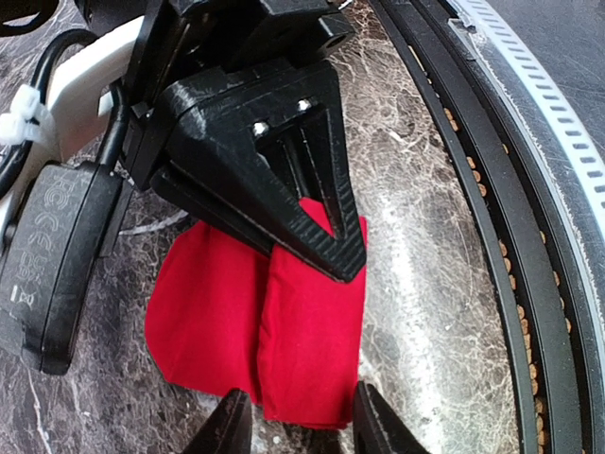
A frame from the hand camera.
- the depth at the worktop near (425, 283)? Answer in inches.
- I'd say 5 inches.
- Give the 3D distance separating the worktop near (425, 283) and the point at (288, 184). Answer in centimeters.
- They're about 7 centimeters apart.
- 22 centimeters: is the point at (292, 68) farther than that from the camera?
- no
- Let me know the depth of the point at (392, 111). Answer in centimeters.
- 17 centimeters from the camera.
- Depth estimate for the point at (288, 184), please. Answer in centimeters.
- Maybe 13 centimeters.
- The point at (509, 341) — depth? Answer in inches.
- The camera is 5 inches from the point at (509, 341).
